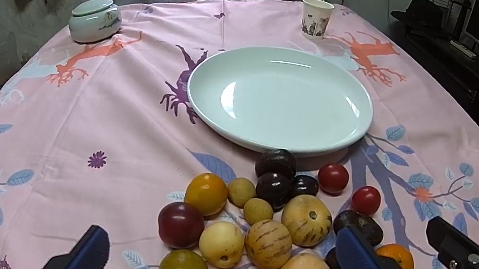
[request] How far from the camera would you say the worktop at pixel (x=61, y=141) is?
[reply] 33.5cm
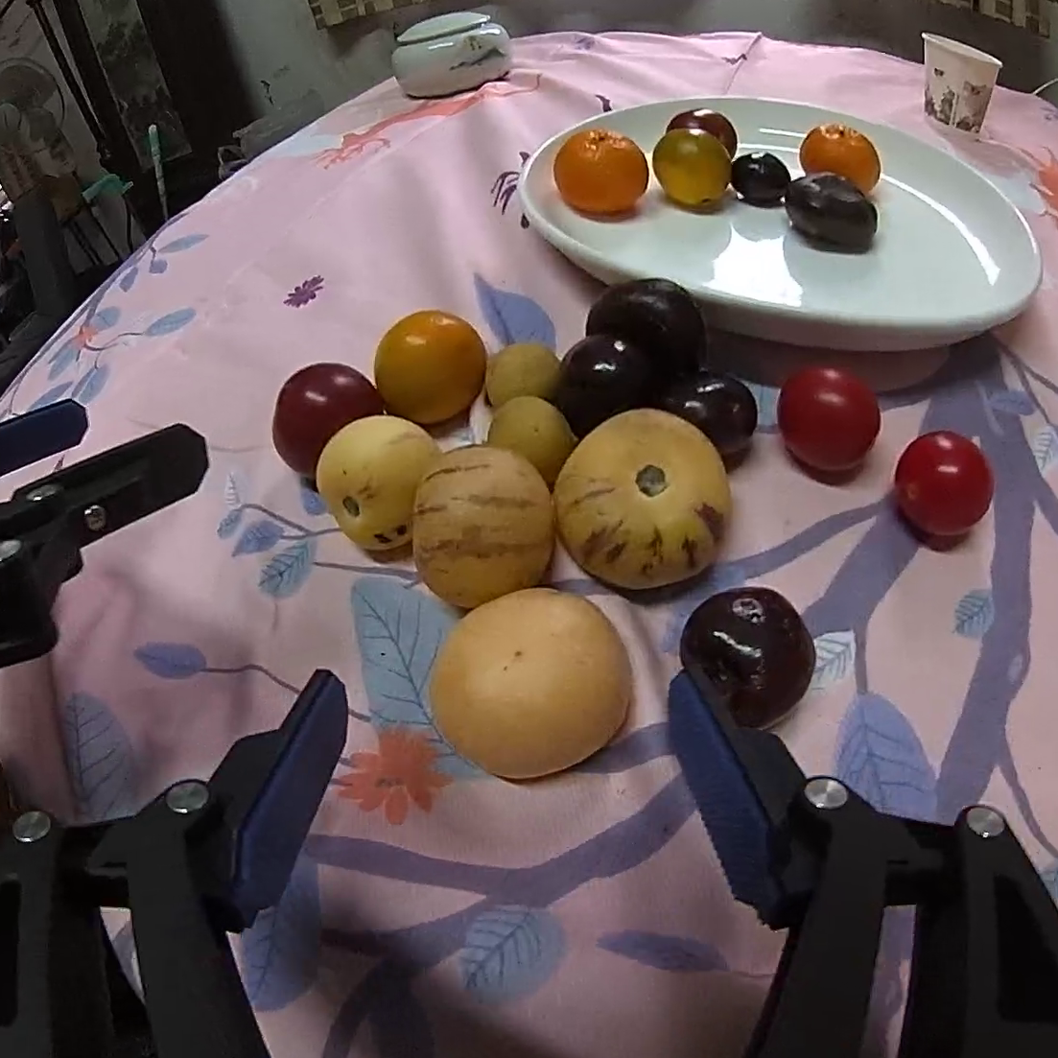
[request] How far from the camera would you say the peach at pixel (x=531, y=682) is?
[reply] 11.8cm
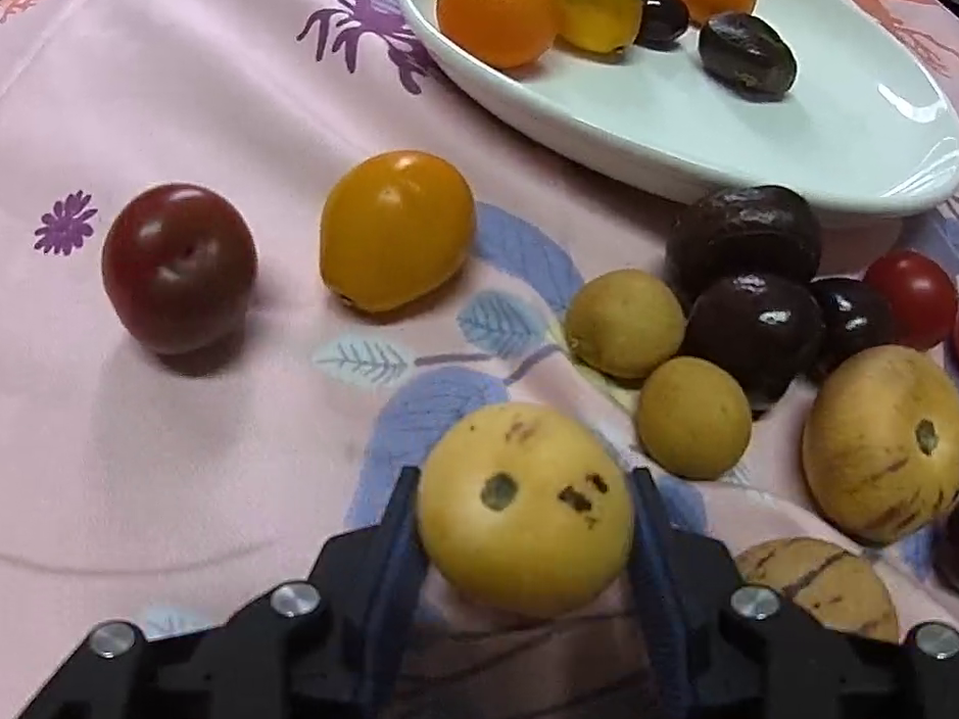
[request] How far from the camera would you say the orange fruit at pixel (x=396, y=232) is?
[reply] 14.3cm
